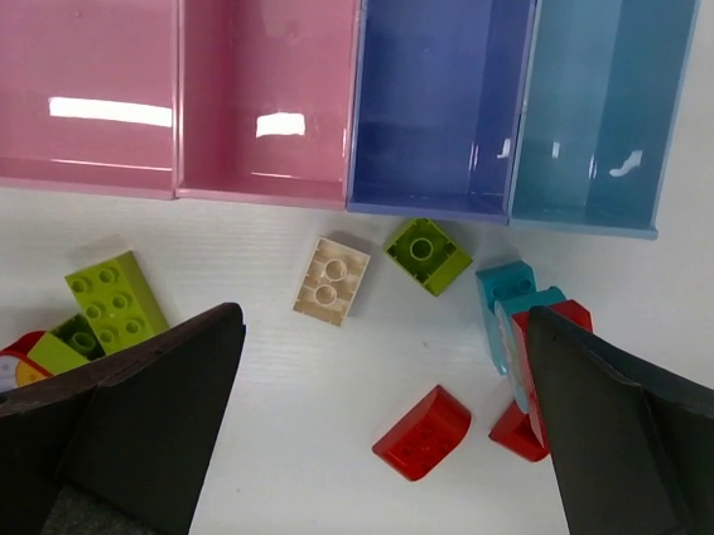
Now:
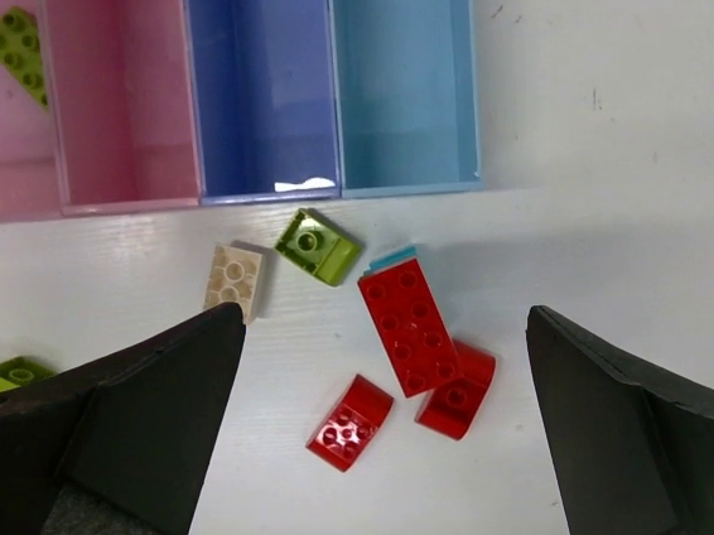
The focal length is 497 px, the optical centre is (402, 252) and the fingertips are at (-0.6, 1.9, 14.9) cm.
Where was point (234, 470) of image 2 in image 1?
[298, 467]
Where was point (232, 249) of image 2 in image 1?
[337, 244]
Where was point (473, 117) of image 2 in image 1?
[661, 160]
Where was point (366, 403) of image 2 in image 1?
[443, 414]
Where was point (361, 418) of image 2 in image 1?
[436, 429]
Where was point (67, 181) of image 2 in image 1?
[182, 154]
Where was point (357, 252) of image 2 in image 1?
[467, 265]
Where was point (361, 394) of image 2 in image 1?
[439, 405]
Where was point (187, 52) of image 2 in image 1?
[357, 23]
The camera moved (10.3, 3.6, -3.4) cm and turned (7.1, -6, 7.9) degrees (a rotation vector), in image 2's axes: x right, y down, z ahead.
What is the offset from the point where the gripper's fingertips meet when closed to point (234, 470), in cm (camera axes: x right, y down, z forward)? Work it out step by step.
Match in image 1: (298, 467)
Lens distortion: small
With the camera's turn undone = (298, 467) rotated by (-7.1, 6, -7.9) degrees = (383, 551)
Disparity in x = 383 - 234 = 149 px
Pixels from centre = 383 - 402 = -19 px
Depth = (focal length * move right - pixels from centre * move ahead) / disparity = (497 * 10.3 - (-19) * (-3.4)) / 149 = (5119.1 - 64.6) / 149 = 5054.5 / 149 = 33.9 cm
Right of the camera = (x - centre x) * depth / focal length = (234 - 402) * 33.9 / 497 = -11.5 cm
Down from the camera = (y - centre y) * depth / focal length = (470 - 252) * 33.9 / 497 = 14.9 cm
Offset = (right, down, depth) - fingertips = (-11.5, 14.9, 33.9) - (-0.6, 1.9, 14.9) = (-10.9, 13.0, 19.0) cm
Would the fingertips close on that exact spot? no
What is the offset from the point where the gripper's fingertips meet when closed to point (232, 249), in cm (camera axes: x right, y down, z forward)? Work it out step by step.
Match in image 1: (337, 244)
Lens distortion: small
With the camera's turn undone = (337, 244) rotated by (-7.1, 6, -7.9) degrees = (393, 311)
Disparity in x = 393 - 232 = 161 px
Pixels from centre = 393 - 402 = -9 px
Depth = (focal length * move right - pixels from centre * move ahead) / disparity = (497 * 10.3 - (-9) * (-3.4)) / 161 = (5119.1 - 30.6) / 161 = 5088.5 / 161 = 31.6 cm
Right of the camera = (x - centre x) * depth / focal length = (232 - 402) * 31.6 / 497 = -10.8 cm
Down from the camera = (y - centre y) * depth / focal length = (249 - 252) * 31.6 / 497 = -0.2 cm
Offset = (right, down, depth) - fingertips = (-10.8, -0.2, 31.6) - (-0.6, 1.9, 14.9) = (-10.2, -2.1, 16.7) cm
Would the fingertips close on that exact spot? no
